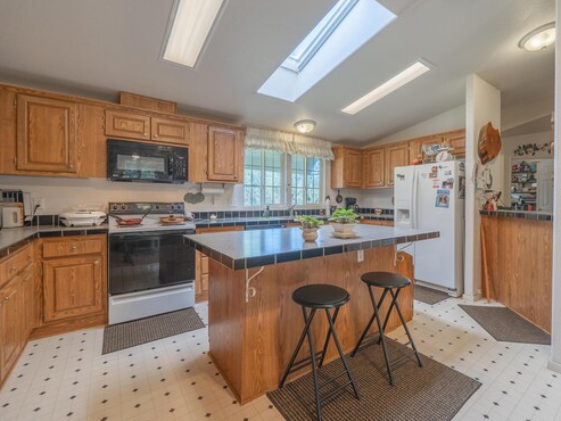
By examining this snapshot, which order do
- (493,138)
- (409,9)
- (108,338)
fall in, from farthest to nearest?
(493,138) > (108,338) > (409,9)

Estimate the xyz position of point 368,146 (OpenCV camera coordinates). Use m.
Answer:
(1.77, -1.28, 5.22)

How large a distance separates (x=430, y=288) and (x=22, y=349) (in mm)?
4134

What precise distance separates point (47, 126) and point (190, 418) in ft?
9.23

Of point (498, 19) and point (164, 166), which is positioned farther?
point (164, 166)

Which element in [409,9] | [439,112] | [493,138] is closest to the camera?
[409,9]

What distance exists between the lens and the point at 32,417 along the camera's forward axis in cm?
164

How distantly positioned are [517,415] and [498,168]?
3.03 metres

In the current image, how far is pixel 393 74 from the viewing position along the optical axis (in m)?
2.92

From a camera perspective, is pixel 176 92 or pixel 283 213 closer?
pixel 176 92

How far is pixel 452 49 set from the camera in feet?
8.37

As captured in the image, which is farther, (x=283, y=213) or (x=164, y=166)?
(x=283, y=213)

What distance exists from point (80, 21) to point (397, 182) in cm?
378

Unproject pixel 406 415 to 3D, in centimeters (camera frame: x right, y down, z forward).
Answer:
(71, 113, 147)

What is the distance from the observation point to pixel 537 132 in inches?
173

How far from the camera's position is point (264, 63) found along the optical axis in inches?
107

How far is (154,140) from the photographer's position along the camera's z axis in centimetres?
318

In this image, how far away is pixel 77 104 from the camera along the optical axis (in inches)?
112

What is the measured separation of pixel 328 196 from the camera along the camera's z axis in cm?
499

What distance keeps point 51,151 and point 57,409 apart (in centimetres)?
219

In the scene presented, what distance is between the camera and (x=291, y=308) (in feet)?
5.91

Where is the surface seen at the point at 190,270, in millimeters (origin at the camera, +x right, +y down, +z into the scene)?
(-942, 641, 3065)

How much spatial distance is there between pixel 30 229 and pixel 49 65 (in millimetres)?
1475
